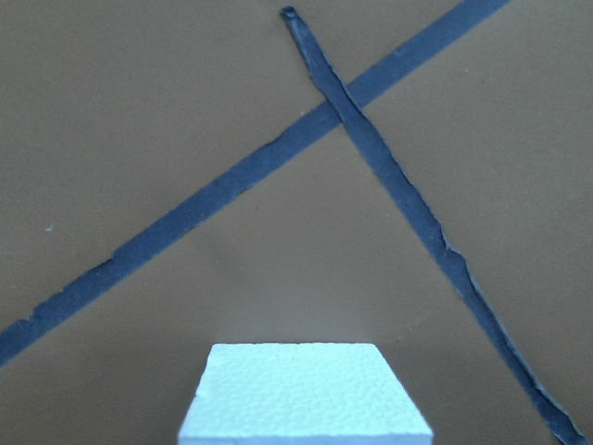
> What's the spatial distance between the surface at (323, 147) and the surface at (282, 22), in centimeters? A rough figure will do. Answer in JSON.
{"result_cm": 5}
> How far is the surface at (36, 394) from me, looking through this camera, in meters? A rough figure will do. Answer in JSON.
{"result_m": 0.15}
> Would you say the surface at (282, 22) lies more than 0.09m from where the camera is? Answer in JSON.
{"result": true}
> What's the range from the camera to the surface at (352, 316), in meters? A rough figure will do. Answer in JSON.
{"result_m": 0.16}
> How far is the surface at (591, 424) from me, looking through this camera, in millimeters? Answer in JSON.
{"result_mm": 170}
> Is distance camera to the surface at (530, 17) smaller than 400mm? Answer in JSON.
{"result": true}
